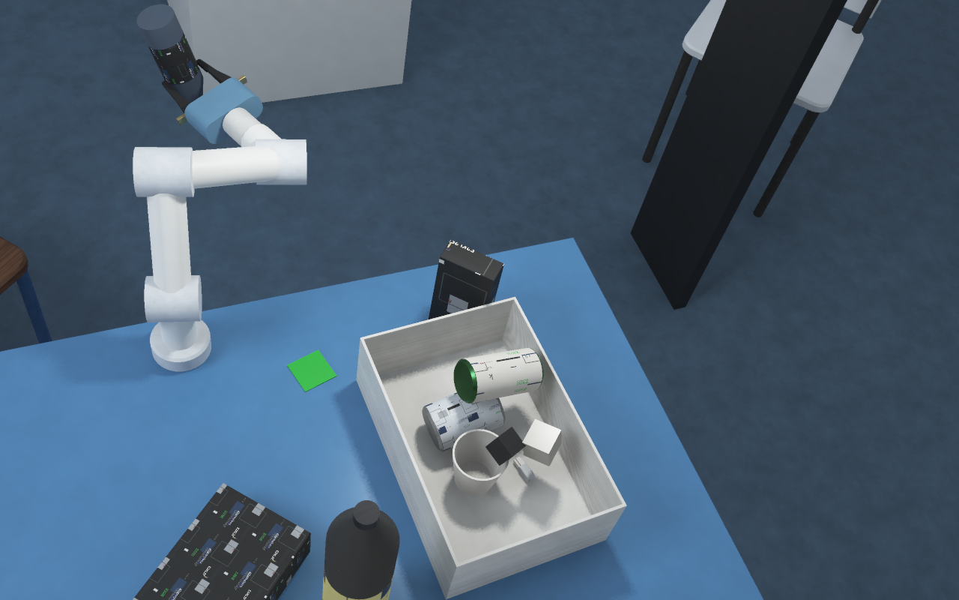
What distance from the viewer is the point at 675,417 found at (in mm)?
2577

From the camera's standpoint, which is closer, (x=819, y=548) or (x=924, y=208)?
(x=819, y=548)

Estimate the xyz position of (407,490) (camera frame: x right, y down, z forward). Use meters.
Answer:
(-0.106, 0.278, 1.457)

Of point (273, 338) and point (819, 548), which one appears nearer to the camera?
point (273, 338)

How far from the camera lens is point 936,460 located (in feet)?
8.584

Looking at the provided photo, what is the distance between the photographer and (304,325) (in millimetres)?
1640

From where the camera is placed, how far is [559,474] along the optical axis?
154.2 cm

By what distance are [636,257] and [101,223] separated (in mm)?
1485

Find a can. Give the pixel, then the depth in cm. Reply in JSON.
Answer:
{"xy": [460, 418], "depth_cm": 148.8}

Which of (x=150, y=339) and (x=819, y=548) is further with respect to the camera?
(x=819, y=548)

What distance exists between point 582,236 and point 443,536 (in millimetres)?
1684

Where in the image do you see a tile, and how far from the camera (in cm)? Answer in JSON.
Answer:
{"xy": [312, 370], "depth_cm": 158.8}

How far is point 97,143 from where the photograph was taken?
2.842 metres

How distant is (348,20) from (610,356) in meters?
1.623

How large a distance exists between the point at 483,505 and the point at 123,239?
1.574 meters

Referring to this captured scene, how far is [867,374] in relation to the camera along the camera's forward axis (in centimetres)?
275.4

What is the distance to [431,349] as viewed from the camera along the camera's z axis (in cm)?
160.2

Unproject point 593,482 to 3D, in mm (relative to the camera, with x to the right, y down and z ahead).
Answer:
(168, 269, 1473)

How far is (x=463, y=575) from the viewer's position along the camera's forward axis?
4.420 feet
